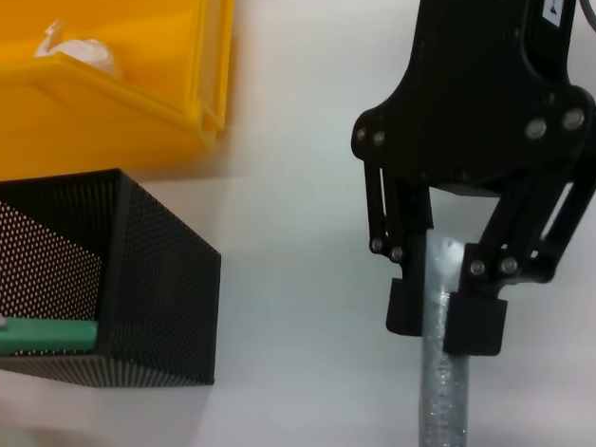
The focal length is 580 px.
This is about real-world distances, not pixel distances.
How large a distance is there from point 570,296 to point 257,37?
23.3cm

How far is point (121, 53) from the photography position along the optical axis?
1.260 ft

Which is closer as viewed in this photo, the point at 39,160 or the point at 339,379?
the point at 339,379

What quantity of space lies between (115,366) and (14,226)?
8.3 cm

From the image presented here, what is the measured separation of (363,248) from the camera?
298mm

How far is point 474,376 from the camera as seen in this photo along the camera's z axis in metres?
0.264

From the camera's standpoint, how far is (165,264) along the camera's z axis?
0.247 metres

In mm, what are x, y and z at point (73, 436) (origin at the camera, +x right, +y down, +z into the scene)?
(-117, 111, 302)

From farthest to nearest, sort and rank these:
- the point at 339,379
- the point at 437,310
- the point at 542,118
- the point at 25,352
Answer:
the point at 339,379
the point at 25,352
the point at 437,310
the point at 542,118

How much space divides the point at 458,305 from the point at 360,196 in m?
0.133

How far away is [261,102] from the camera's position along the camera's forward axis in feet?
1.137

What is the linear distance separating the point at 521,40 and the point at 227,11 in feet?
0.728

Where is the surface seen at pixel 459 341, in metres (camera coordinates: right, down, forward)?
(0.051, 0.037, 0.184)

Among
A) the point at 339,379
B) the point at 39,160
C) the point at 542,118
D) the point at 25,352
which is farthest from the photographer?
the point at 39,160

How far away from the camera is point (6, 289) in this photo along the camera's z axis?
24.9 centimetres

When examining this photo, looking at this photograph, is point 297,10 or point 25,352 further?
point 297,10

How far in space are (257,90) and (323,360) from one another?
166 millimetres

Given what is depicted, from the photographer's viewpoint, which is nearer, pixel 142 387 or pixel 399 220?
pixel 399 220

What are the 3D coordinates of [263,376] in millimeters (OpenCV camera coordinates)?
(-17, 76, 288)

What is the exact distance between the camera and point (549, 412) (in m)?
0.252

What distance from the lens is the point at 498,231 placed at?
0.570 feet

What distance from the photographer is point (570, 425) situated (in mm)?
248
